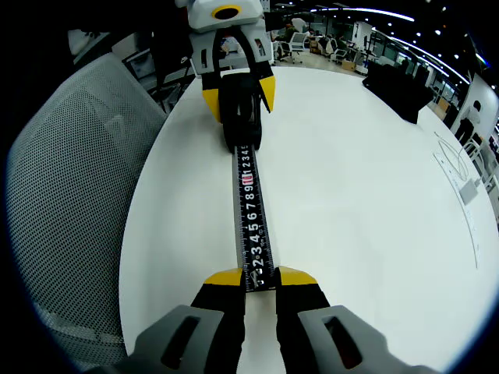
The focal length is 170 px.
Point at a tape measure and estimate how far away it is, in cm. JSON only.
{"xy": [253, 233], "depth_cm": 13.2}
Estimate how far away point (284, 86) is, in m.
0.326
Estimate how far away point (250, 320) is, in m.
0.102
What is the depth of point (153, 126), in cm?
25.7
